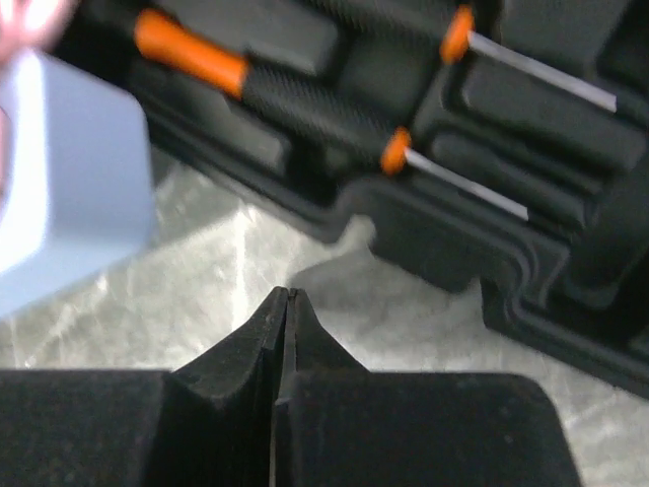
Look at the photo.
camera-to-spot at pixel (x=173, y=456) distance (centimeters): 4
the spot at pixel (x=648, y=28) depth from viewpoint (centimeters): 10
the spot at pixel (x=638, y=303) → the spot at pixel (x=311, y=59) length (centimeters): 10
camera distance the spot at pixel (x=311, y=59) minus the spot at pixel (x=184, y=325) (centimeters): -6
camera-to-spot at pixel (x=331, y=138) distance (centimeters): 11
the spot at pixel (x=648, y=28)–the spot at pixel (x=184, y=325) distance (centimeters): 17
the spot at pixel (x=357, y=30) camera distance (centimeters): 11
